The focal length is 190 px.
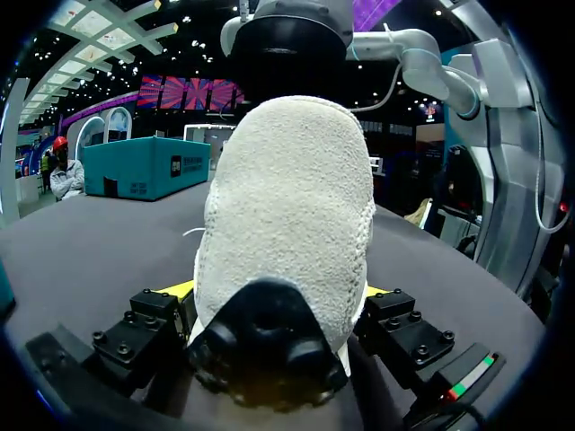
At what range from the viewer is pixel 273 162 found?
0.065 meters

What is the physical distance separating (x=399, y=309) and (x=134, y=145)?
48.9cm

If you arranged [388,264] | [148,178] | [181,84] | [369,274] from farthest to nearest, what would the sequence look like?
[181,84], [148,178], [388,264], [369,274]

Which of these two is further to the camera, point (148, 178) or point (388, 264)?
point (148, 178)

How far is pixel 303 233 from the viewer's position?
2.39 inches

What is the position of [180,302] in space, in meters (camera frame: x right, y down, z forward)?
(-0.047, 0.041, 0.073)

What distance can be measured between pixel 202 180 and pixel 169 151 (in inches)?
10.05

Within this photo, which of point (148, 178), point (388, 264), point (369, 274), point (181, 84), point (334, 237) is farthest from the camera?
point (181, 84)

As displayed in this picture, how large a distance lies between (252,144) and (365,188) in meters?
0.045

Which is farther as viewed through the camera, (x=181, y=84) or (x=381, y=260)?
(x=181, y=84)

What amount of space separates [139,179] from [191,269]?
31.6 cm

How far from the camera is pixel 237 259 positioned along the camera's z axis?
0.200 ft

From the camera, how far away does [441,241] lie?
29.0 centimetres

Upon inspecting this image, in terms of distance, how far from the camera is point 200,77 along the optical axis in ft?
13.264

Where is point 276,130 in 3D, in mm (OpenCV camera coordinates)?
(-2, -31, 66)

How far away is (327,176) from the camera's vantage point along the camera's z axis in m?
0.064

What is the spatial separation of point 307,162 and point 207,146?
2.195 feet

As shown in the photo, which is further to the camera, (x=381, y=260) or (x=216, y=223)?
(x=381, y=260)

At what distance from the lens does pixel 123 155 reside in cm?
31.3

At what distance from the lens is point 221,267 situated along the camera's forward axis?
62 millimetres

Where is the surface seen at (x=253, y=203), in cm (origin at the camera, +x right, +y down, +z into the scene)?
(-0.9, -0.4, 6.3)

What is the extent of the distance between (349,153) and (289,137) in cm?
2.3

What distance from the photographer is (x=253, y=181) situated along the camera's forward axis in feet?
0.213
